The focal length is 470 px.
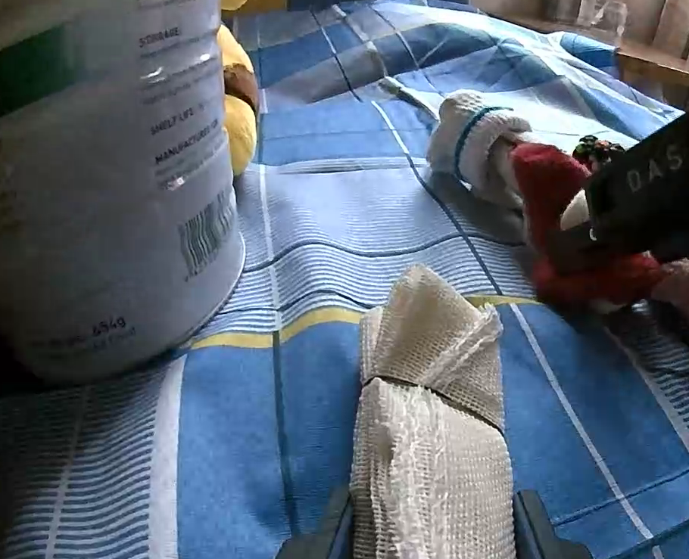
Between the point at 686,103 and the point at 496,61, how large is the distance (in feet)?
2.567

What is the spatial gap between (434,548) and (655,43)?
1.674 meters

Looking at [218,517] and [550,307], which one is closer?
[218,517]

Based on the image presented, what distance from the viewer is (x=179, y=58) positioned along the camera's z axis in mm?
129

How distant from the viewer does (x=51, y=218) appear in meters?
0.122

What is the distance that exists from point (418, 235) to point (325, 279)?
2.27 inches

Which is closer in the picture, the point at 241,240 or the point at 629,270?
the point at 629,270

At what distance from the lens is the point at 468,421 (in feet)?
0.364

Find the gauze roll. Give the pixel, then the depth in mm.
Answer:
(431, 457), 96 mm

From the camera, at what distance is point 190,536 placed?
10.2 centimetres

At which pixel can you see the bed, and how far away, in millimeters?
(82, 495), 114 millimeters

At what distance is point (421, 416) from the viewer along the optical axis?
0.342 feet

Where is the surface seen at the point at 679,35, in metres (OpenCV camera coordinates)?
(1.003, -0.885, 1.085)

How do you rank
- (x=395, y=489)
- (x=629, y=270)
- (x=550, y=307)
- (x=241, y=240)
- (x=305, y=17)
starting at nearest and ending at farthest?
(x=395, y=489) < (x=629, y=270) < (x=550, y=307) < (x=241, y=240) < (x=305, y=17)

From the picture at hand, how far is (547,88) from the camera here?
42.4 cm

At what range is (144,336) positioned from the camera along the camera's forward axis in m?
0.160

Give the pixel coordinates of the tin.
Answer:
[60,154]

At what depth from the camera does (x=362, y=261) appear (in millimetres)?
202

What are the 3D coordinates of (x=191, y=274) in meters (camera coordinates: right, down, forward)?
(-0.057, -0.004, 0.167)

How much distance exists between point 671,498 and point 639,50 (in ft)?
3.932
